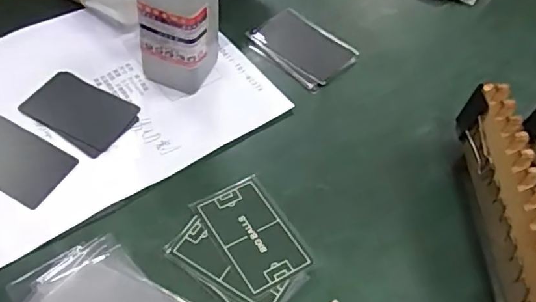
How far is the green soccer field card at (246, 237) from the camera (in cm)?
36.4
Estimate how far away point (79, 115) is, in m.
0.427
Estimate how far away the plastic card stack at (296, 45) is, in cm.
47.0
